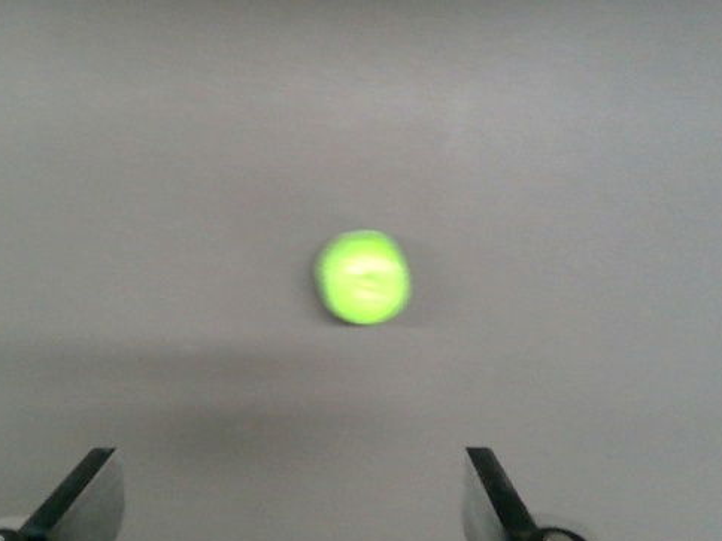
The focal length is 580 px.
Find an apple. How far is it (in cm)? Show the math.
Position in the image: (361, 277)
Edges: (355, 231), (369, 325)
Size in the image = √((369 − 355)² + (325 − 231)²) = 95 px
True size ≈ 7.5 cm
Distance = focal length × true size / size in the image = 580 × 7.5 / 95 = 45.8 cm
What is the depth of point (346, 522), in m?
0.525
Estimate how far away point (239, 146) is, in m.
0.484
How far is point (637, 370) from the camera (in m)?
0.513
